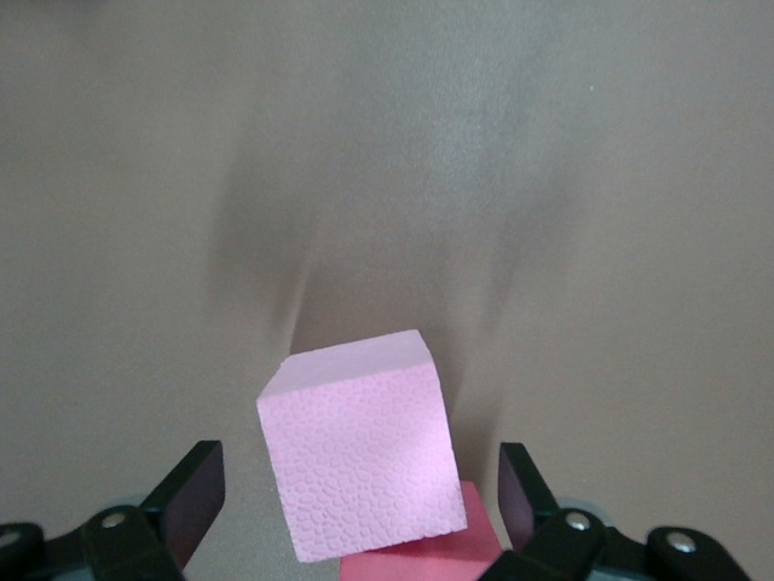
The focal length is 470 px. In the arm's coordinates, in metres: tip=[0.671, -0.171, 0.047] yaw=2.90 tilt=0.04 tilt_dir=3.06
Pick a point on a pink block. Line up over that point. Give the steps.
Pink block: pixel (353, 414)
Where the gripper would land: (361, 473)
Gap right in the picture ≈ -0.002 m
Gap up in the picture ≈ 0.024 m
Picture right, in the arm's axes = (cos(yaw), sin(yaw)) = (cos(2.90), sin(2.90)) = (-0.971, 0.239)
Picture up, in the arm's axes = (-sin(yaw), cos(yaw)) = (-0.239, -0.971)
Move = gap right × picture right + gap up × picture up = -0.002 × (-0.971, 0.239) + 0.024 × (-0.239, -0.971) = (-0.004, -0.024) m
Target = tip + move = (0.671, -0.171) + (-0.004, -0.024) = (0.667, -0.195) m
Length of the move = √((-0.004)² + (-0.024)²) = 0.024 m
Lined up to begin with (within 0.02 m)? 0.024 ≥ 0.02, so no
